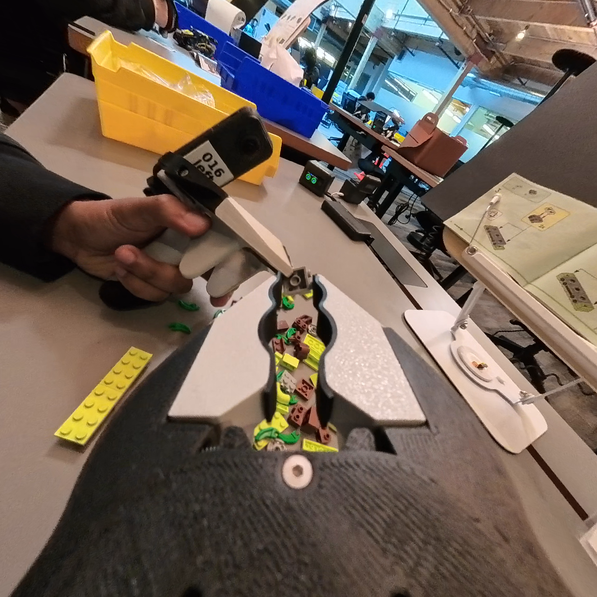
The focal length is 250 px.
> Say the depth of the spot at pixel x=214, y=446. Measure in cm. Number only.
6.3
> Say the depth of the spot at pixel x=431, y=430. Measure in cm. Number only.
6.1
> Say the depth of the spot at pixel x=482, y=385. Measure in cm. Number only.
36.5
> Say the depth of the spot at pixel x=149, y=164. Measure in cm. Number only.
39.9
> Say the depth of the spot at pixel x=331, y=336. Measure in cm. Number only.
9.4
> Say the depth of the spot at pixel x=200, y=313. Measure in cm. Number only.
24.7
